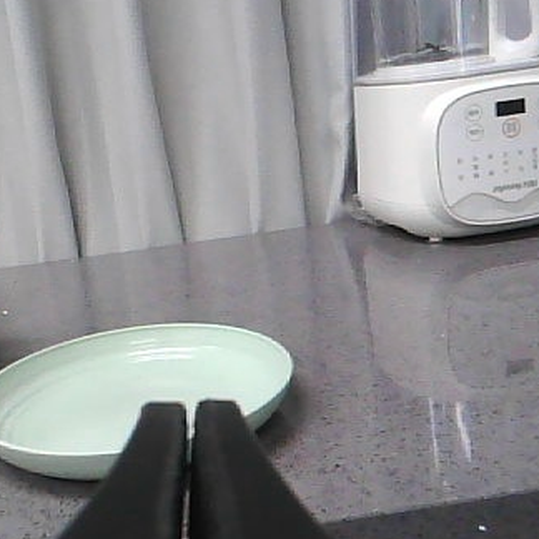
(1) which direction should the gripper slide sideways so it gets farther from the green plate at 55,413?
Solution: Right
(2) Is 250 mm forward too far, in the sense that the gripper's fingertips would go past the green plate at 55,413? Return a boolean.
Solution: False
